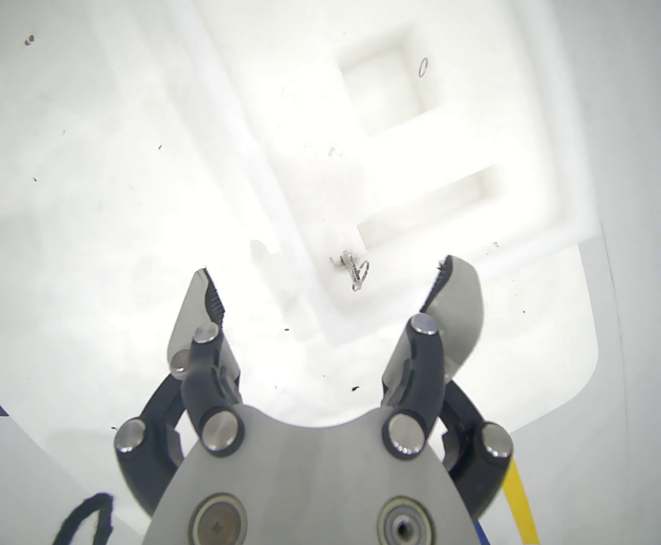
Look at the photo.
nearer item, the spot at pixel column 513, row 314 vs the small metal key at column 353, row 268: the small metal key at column 353, row 268
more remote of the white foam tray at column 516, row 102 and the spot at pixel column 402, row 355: the white foam tray at column 516, row 102
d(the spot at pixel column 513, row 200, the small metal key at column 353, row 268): 11.9 cm
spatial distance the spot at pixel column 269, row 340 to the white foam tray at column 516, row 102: 25.3 cm
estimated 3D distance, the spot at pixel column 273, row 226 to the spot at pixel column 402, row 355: 14.4 cm
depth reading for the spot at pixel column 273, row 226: 19.4 cm
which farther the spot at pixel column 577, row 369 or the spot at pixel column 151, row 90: the spot at pixel column 577, row 369
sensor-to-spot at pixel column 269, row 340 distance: 21.9 cm
